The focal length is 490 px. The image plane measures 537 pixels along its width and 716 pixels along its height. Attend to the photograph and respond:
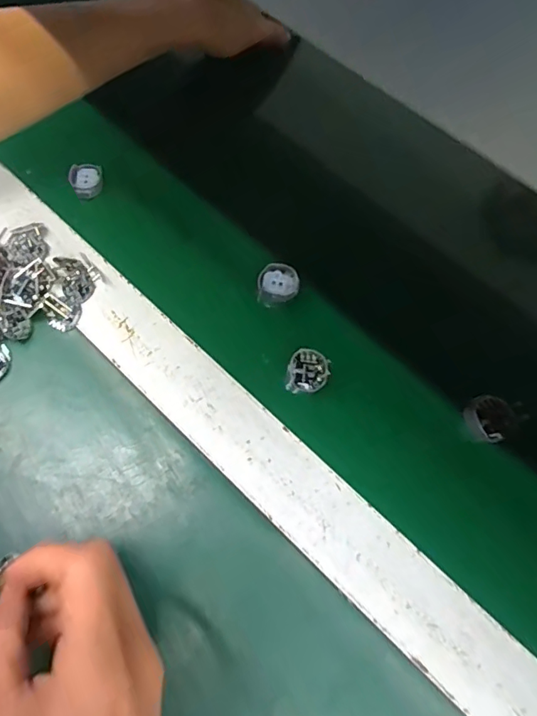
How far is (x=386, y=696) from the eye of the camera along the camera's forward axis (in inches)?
11.96

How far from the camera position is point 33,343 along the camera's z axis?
0.313 m

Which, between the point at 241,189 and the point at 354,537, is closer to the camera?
the point at 354,537

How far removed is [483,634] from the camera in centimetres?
32.0

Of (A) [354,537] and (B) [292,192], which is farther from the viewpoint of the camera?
(B) [292,192]

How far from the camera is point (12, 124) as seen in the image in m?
0.292

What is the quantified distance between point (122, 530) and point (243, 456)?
0.086m

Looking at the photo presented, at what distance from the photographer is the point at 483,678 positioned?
12.43 inches

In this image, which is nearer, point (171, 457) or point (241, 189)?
point (171, 457)

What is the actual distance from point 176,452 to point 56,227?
18.9cm

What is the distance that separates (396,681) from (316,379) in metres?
0.171

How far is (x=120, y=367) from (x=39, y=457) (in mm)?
77

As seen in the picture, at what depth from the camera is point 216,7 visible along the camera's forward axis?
323 millimetres

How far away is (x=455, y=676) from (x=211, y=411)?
19.5 cm

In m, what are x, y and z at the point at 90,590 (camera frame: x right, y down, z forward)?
(-0.074, 0.092, 0.197)

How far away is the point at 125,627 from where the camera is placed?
0.200 metres

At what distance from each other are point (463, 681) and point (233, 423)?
0.184 meters

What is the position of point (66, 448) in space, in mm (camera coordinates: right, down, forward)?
(-132, 57, 303)

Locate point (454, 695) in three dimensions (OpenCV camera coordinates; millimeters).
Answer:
(94, 179, 310)

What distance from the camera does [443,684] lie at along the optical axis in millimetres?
310

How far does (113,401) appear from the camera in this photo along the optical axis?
316mm
